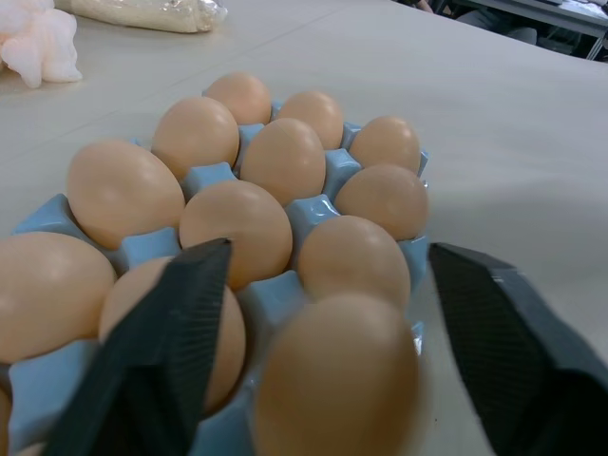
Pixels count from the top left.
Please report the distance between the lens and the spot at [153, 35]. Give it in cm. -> 35 centimeters
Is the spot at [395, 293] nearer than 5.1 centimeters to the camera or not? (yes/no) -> no
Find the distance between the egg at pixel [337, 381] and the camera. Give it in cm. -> 7 centimeters
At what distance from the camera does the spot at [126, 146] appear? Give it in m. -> 0.14 meters
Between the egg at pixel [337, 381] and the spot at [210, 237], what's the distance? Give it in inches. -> 3 inches
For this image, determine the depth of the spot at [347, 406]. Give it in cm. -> 7 centimeters
